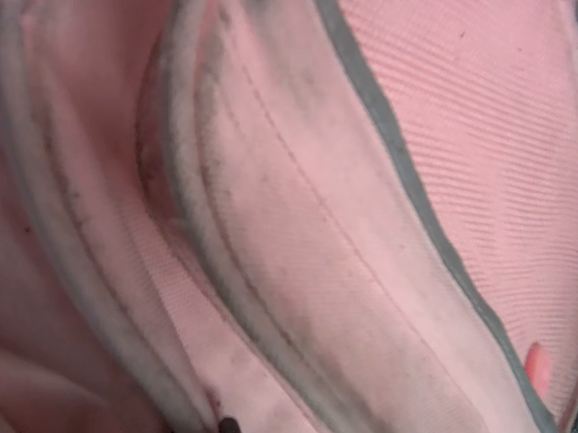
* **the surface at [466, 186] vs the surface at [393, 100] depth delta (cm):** 3
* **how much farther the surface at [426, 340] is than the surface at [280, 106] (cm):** 4
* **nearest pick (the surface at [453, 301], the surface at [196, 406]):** surface at [196, 406]
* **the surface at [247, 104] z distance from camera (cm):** 7
